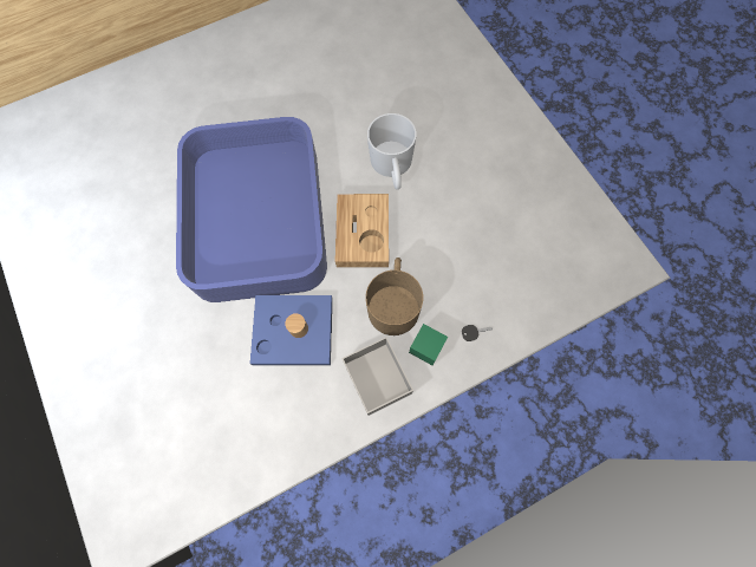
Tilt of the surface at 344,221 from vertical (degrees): 90 degrees
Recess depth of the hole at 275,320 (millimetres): 11 mm
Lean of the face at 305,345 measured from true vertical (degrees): 90 degrees
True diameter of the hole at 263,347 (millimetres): 22 mm
